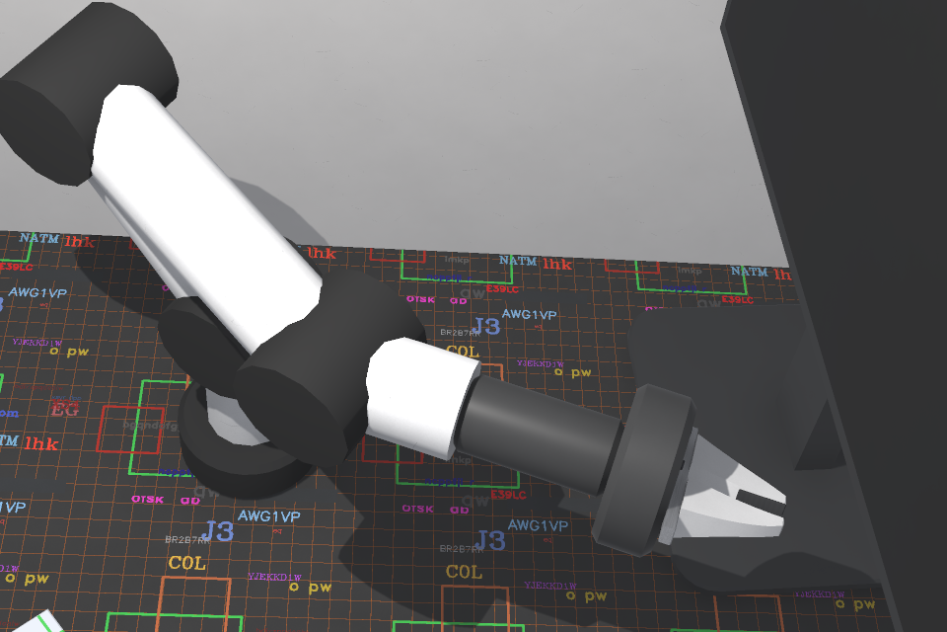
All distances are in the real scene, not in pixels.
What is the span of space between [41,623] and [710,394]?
0.45 m

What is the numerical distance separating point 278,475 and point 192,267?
218mm

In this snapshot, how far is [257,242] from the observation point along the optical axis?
2.539 feet

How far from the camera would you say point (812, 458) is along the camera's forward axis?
998mm

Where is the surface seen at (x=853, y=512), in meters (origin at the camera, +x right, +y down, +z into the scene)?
(0.243, 0.125, 0.992)

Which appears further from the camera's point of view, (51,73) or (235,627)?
(235,627)

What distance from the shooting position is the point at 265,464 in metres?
0.95

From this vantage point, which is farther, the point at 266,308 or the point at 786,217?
the point at 786,217

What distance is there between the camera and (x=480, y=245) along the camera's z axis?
133.7cm

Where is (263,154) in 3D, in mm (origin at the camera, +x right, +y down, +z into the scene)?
(-168, -129, 1246)

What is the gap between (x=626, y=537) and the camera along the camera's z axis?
28.84 inches

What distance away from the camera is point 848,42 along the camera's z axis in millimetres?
866

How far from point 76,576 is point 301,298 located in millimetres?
279

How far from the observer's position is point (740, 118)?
1.22 metres

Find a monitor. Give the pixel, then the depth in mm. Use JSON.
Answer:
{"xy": [862, 304], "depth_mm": 856}

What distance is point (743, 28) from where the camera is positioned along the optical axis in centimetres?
105.5

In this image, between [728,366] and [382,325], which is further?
[728,366]

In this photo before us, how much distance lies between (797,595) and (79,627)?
0.43m
